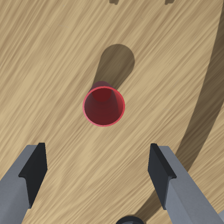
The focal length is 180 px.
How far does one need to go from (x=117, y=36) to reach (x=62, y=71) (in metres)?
0.136

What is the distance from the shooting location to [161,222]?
554 millimetres

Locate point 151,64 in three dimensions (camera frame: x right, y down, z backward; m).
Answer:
(0.084, -0.102, -0.398)

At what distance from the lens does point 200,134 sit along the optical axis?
46.5cm

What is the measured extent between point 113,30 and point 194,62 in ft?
0.605

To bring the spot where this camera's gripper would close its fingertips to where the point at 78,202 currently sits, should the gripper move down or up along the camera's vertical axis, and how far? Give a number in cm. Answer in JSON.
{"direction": "down", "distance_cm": 21.8}

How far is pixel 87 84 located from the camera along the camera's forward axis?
15.73 inches

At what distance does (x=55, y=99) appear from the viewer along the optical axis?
1.325ft

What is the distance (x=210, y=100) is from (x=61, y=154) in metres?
0.377

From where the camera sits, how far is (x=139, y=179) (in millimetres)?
496

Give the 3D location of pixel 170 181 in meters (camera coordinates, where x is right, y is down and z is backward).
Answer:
(0.032, 0.038, -0.104)

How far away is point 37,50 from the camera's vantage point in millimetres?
367

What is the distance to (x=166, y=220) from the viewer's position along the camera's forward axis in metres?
0.552

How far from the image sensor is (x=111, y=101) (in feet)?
1.274

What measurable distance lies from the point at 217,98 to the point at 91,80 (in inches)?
11.39

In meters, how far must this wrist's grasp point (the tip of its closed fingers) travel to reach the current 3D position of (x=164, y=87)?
0.318

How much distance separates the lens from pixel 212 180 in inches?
20.31

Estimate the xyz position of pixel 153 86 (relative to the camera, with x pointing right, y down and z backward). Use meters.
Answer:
(0.092, -0.058, -0.414)

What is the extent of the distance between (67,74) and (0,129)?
210 millimetres

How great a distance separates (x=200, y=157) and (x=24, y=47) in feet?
1.613

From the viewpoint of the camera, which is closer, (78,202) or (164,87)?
(164,87)
